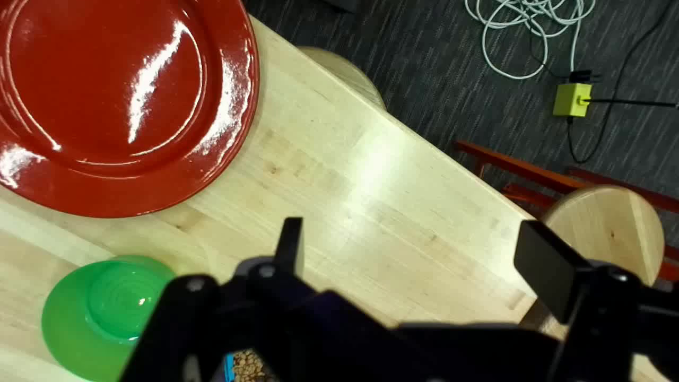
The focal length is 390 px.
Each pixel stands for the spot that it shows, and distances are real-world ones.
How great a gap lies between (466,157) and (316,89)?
4.018 ft

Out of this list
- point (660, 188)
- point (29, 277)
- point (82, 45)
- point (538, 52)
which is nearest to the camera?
point (82, 45)

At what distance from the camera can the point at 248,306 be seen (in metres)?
0.11

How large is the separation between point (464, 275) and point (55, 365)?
1.436 feet

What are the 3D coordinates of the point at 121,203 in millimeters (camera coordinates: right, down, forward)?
(-202, 11, 360)

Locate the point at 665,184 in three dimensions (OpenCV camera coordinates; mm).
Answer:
(1375, -29, 1647)

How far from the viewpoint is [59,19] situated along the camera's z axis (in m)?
0.33

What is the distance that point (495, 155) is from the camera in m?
1.23

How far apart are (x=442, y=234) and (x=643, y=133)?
1635 millimetres

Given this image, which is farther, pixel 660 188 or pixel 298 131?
pixel 660 188

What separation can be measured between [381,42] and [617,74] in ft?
3.10

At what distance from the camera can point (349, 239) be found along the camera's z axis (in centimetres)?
41.0

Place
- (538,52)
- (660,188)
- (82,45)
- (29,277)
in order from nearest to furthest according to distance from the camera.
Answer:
(82,45) < (29,277) < (538,52) < (660,188)

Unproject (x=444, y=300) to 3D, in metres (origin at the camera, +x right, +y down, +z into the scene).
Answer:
(0.119, 0.124, 0.443)

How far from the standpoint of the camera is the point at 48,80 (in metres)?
0.34

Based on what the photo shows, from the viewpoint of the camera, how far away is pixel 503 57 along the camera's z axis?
1.43 metres

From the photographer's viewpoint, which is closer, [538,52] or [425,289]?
[425,289]

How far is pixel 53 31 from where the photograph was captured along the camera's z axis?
329mm

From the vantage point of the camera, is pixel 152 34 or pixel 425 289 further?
pixel 425 289

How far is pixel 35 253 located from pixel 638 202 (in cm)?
105.0

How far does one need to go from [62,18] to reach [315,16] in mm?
1083

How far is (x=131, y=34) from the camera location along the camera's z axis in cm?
34.0

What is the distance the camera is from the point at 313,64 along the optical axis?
37.0 centimetres
